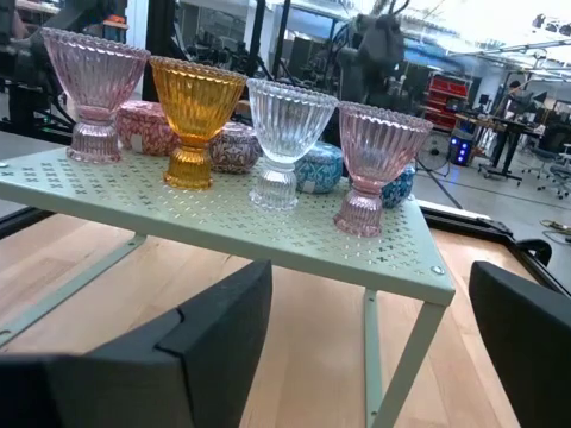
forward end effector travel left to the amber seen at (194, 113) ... 18.0 centimetres
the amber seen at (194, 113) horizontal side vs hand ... left
